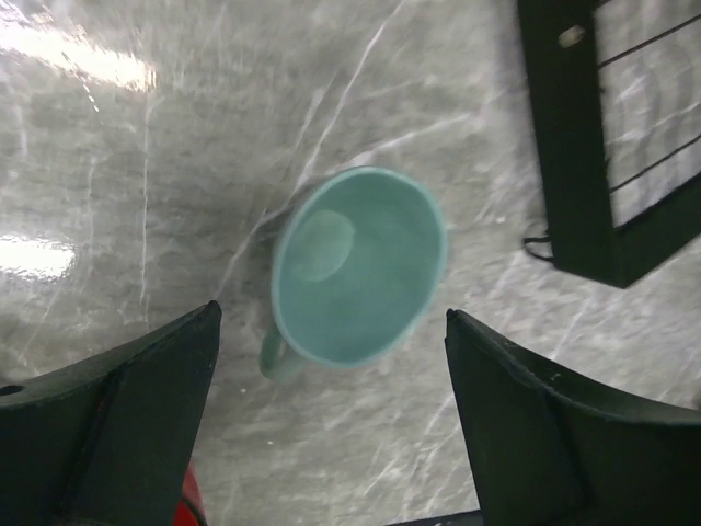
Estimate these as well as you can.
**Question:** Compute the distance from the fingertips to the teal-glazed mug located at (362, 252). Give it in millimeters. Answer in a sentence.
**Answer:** The distance from the fingertips to the teal-glazed mug located at (362, 252) is 103 mm.

